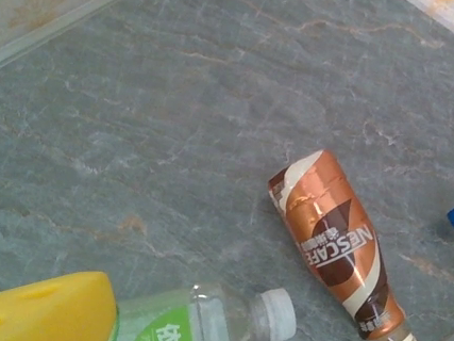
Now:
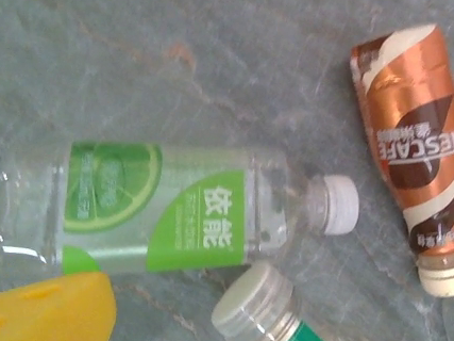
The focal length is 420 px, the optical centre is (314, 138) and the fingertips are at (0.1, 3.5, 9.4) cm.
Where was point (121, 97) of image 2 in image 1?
[87, 271]
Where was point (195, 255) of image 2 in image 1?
out of view
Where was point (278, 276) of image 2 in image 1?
out of view
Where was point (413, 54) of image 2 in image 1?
[310, 176]
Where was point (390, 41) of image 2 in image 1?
[289, 171]
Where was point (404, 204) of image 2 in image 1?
[340, 297]
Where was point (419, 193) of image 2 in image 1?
[348, 285]
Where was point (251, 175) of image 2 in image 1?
[193, 307]
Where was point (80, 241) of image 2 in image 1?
out of view
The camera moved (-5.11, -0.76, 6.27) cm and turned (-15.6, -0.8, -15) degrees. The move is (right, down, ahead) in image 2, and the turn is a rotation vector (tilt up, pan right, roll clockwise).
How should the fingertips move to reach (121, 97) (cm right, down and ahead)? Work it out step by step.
In image 1: (87, 271)
Lens distortion: small, but the shift is too small to rely on once the turn is undone
Depth ~ 23.0 cm
Right of the camera = (x - centre x) * depth / focal length = (121 - 314) * 23.0 / 420 = -10.6 cm
Down from the camera = (y - centre y) * depth / focal length = (97 - 138) * 23.0 / 420 = -2.2 cm
From the fingertips = (right, down, depth) - fingertips = (-10.6, -2.2, 23.0) - (0.1, 3.5, 9.4) = (-10.7, -5.7, 13.6) cm
Between the fingers? no
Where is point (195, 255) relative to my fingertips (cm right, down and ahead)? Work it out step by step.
In image 1: out of view, so can't triangulate
Depth ~ 17.9 cm
Right of the camera = (x - centre x) * depth / focal length = (195 - 314) * 17.9 / 420 = -5.1 cm
Down from the camera = (y - centre y) * depth / focal length = (255 - 138) * 17.9 / 420 = 5.0 cm
From the fingertips = (right, down, depth) - fingertips = (-5.1, 5.0, 17.9) - (0.1, 3.5, 9.4) = (-5.2, 1.5, 8.5) cm
Between the fingers? no
